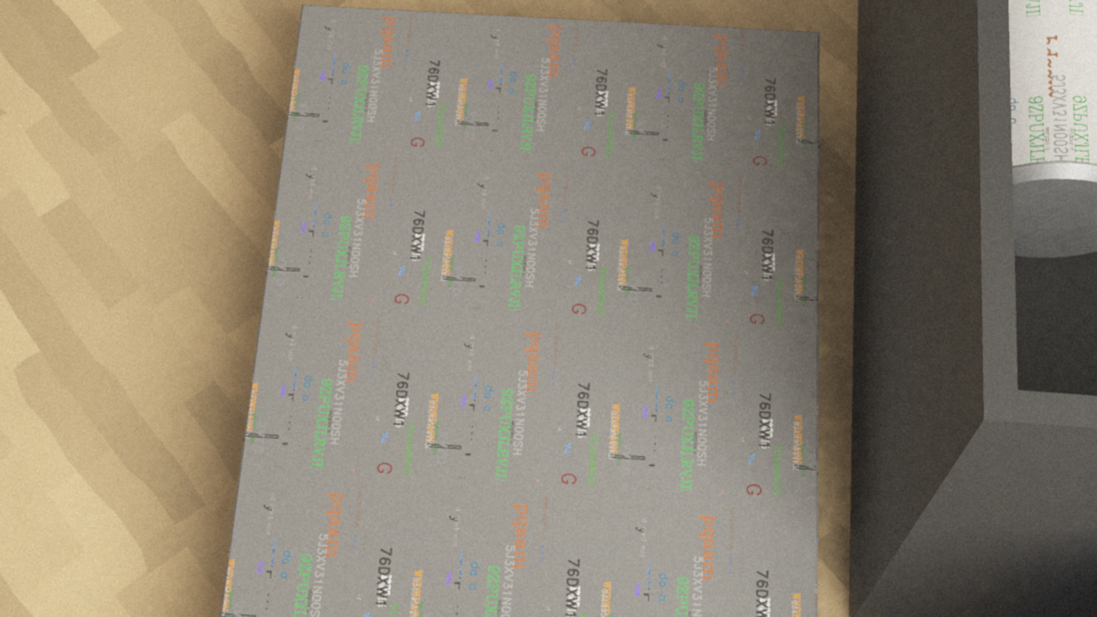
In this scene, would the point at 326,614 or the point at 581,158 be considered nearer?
the point at 326,614

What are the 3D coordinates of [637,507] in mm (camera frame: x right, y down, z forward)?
(30, 67, 610)

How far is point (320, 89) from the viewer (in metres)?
0.673

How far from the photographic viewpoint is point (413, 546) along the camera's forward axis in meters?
0.605

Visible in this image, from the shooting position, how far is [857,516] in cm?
64.9

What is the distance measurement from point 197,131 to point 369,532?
0.208m

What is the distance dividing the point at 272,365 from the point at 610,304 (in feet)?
0.393

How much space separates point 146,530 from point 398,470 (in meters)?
0.112

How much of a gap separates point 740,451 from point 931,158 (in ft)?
0.413

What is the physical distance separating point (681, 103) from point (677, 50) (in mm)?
23

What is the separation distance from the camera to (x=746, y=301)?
64.0 cm

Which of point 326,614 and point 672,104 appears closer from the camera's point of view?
point 326,614

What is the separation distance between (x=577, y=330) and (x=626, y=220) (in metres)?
0.046

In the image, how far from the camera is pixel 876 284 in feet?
2.115

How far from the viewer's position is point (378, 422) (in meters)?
0.622

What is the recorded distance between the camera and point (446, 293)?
64.1cm

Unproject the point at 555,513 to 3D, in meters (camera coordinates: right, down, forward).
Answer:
(0.002, 0.069, 0.609)

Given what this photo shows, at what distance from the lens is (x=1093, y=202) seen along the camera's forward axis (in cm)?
65.5

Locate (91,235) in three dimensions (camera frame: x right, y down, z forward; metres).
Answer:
(-0.179, -0.029, 0.712)

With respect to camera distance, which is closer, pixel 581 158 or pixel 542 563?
pixel 542 563

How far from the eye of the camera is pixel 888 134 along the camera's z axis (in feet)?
2.107
